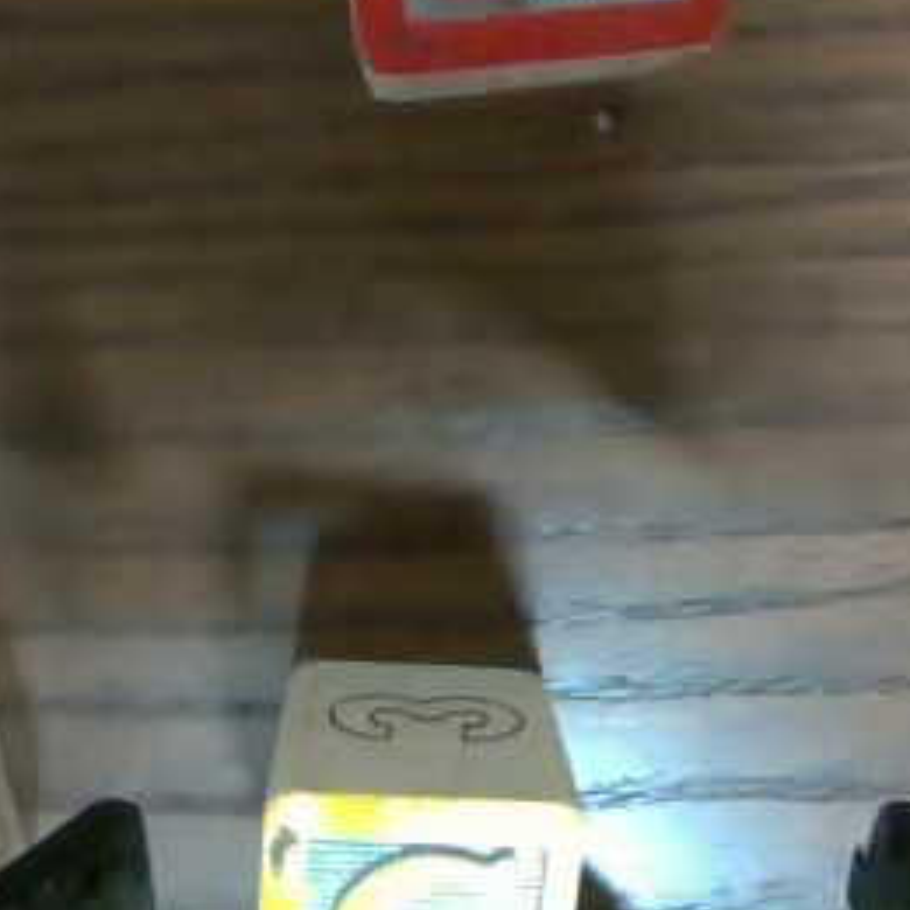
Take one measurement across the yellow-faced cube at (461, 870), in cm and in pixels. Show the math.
True span ≈ 2.9 cm
Edge pixels: (265, 862), (580, 876)
Apparent span = √((580 − 265)² + (876 − 862)²) = 315 px
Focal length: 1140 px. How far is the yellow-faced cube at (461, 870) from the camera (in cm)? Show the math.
Distance from the camera = focal length × true span ÷ apparent span = 1140 × 2.9 ÷ 315 = 10.5 cm
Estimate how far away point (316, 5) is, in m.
0.115
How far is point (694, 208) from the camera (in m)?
0.124
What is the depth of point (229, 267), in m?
0.121
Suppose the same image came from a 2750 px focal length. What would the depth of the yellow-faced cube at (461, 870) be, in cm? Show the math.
Distance from the camera = focal length × true span ÷ apparent span = 2750 × 2.9 ÷ 315 = 25.3 cm
